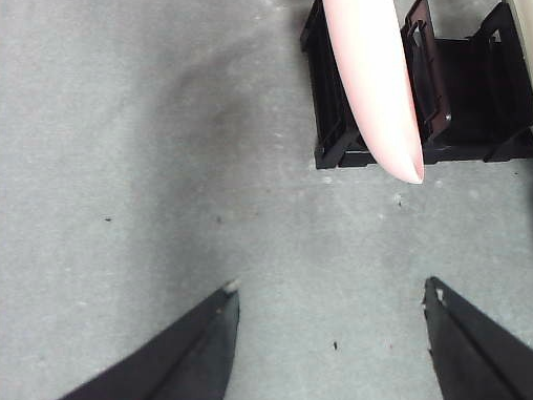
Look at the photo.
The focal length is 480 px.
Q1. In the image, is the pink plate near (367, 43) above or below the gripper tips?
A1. Above

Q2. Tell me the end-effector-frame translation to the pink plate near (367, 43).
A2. Right by 17 millimeters, up by 51 millimeters, forward by 148 millimeters

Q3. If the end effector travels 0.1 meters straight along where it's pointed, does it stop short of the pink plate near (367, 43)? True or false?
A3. True

